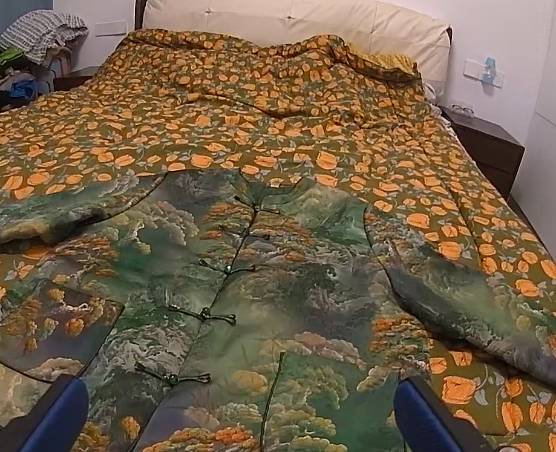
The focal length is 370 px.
Q: Give a pixel on the unfolded jacket, and its distance along the optical axis in m.
A: (x=247, y=307), 0.443 meters
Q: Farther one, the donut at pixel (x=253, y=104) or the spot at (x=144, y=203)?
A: can't see any donut
